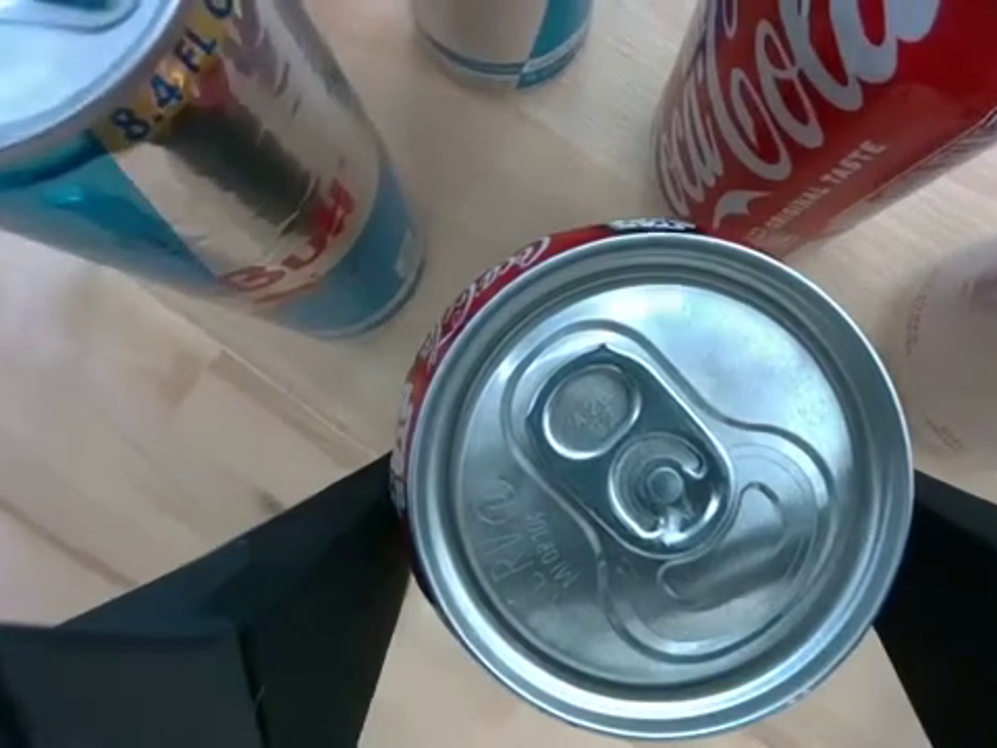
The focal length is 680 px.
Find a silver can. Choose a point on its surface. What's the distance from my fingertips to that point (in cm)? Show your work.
Where the fingertips would meet: at (642, 487), depth ≈ 10.9 cm
Silver can: at (505, 42), depth ≈ 17.5 cm
Forward = object depth - fingertip depth = 17.5 - 10.9 = 6.6 cm
Right of the fingertips ≈ -2.9 cm
Down from the fingertips ≈ -10.4 cm
Straight-line distance = √(forward² + right² + down²) = √(6.6² + (-2.9)² + (-10.4)²) = 12.7 cm
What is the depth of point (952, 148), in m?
0.110
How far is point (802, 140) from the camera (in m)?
0.120
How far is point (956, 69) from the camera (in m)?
0.092
